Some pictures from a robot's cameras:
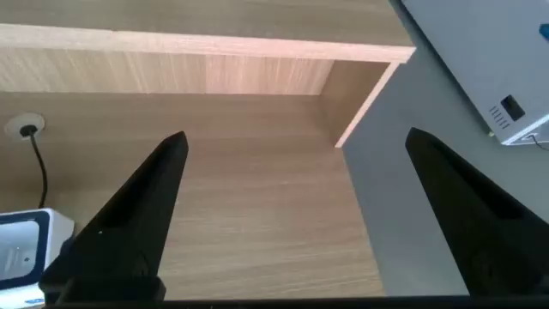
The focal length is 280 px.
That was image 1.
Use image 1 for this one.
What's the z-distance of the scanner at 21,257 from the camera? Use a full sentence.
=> The camera is separated from the scanner at 21,257 by 0.346 m.
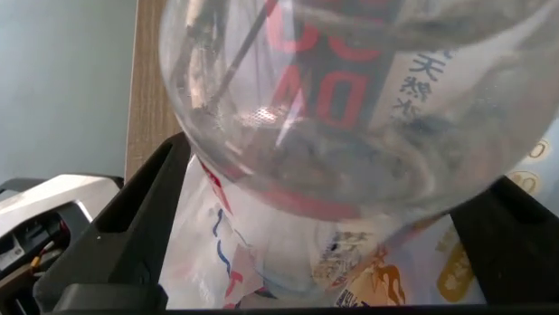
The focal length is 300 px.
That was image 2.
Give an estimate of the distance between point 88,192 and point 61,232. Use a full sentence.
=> Between point 88,192 and point 61,232, the distance is 0.111 m.
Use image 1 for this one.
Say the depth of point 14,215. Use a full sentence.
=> The depth at point 14,215 is 0.350 m.
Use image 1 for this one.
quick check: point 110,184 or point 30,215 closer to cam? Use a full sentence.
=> Checking point 110,184 against point 30,215, the one with less depth is point 30,215.
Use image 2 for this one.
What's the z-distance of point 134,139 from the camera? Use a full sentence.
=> Point 134,139 is at a depth of 0.223 m.
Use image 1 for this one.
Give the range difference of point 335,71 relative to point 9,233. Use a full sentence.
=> Point 335,71 is farther from the camera than point 9,233 by 0.223 m.
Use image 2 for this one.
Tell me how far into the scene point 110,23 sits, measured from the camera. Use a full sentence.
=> From where the picture was taken, point 110,23 is about 0.984 m away.
